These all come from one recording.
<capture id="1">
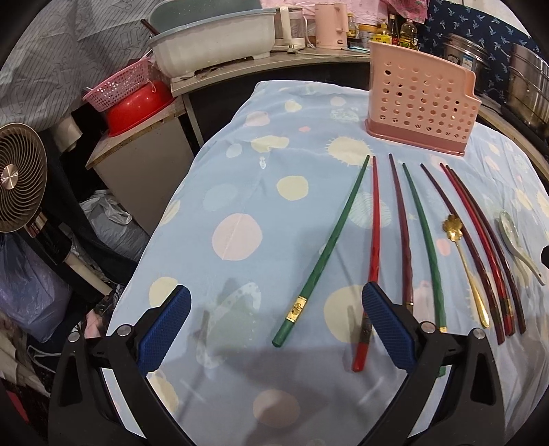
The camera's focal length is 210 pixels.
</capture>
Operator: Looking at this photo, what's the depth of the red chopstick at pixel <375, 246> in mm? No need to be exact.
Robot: approx. 164 mm
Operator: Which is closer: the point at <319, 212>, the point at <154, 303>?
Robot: the point at <154, 303>
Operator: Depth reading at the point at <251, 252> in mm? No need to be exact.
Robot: approx. 175 mm
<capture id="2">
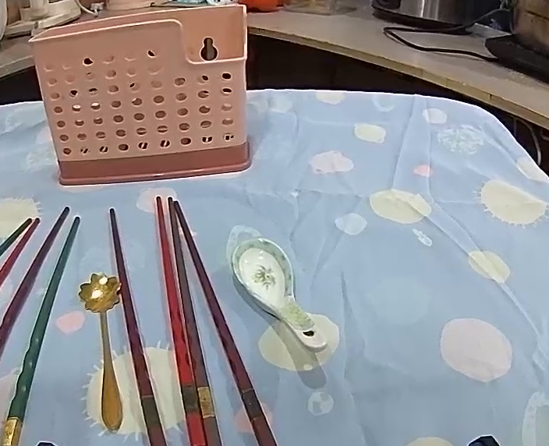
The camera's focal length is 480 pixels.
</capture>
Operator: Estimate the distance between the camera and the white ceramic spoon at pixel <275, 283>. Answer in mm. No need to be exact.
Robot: approx. 312 mm
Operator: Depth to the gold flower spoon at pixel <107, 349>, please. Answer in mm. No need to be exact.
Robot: approx. 267 mm
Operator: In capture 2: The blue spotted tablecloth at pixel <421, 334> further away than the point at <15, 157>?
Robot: no
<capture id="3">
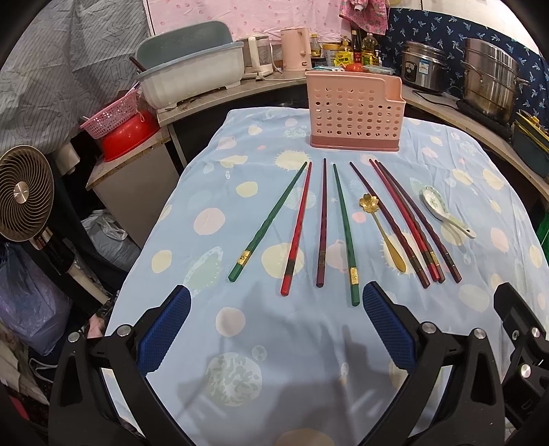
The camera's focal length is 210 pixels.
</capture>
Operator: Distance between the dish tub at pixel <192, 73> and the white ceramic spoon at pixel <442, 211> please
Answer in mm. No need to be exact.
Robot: approx. 787 mm
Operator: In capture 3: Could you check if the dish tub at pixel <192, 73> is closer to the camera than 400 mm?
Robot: no
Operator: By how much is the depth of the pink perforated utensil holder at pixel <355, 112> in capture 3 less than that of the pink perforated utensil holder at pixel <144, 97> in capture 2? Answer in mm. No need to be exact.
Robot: 79 mm
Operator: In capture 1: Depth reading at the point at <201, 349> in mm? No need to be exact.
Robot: approx. 127 mm
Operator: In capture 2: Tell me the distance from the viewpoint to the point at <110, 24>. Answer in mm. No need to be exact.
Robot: approx. 411 mm
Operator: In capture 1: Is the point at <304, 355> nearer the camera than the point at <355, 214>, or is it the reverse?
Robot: the point at <304, 355>
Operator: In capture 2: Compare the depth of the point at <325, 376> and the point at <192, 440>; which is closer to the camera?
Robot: the point at <192, 440>
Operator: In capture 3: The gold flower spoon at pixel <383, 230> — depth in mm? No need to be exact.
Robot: approx. 238 mm
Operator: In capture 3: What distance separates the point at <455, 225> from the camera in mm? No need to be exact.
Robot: approx. 217 mm
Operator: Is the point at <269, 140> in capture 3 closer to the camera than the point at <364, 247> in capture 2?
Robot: no
